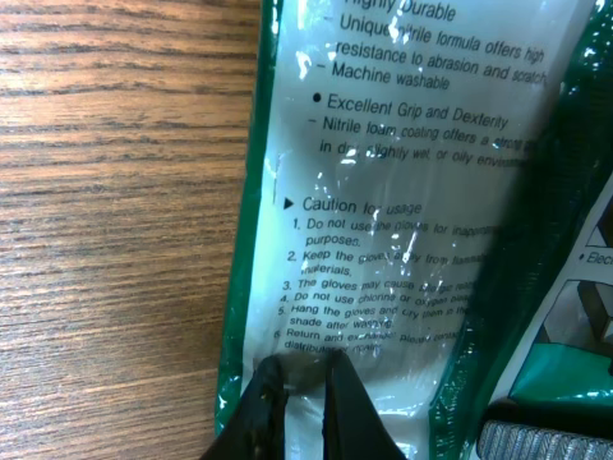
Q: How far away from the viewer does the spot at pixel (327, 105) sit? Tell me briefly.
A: Around 2.7 inches.
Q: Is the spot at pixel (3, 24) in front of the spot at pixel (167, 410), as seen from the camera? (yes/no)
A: Yes.
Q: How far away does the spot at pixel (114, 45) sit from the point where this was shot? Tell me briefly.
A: Its depth is about 2.7 inches.
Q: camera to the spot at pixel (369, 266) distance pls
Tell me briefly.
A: Roughly 3.3 inches.
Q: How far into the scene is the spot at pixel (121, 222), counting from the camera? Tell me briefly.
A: Roughly 3.1 inches.
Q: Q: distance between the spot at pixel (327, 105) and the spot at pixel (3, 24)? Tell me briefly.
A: ~2.0 inches
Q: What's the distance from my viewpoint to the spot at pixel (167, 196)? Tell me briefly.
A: The camera is 3.1 inches from the spot at pixel (167, 196).
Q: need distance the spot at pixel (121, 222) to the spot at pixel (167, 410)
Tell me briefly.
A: It comes to 1.8 inches.
